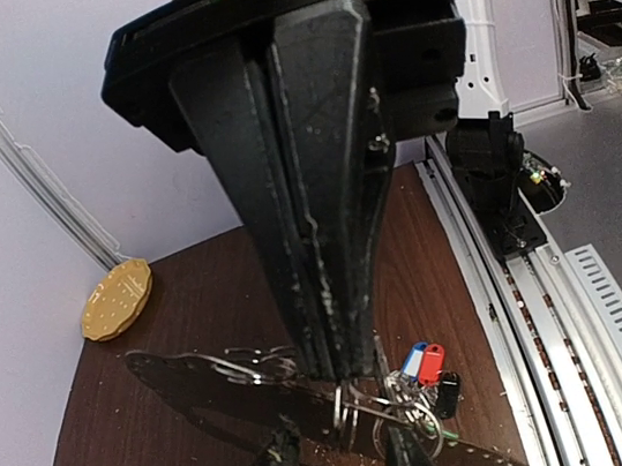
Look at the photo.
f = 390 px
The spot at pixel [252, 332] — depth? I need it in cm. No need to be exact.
around 51cm

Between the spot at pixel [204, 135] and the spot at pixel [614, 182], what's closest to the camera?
the spot at pixel [204, 135]

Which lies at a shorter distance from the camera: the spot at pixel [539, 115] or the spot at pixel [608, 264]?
the spot at pixel [608, 264]

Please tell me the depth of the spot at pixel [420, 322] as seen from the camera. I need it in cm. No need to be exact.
around 42cm

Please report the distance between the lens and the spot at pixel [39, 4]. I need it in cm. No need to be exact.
around 45cm

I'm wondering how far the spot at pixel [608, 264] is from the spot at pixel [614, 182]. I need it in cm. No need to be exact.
around 15cm

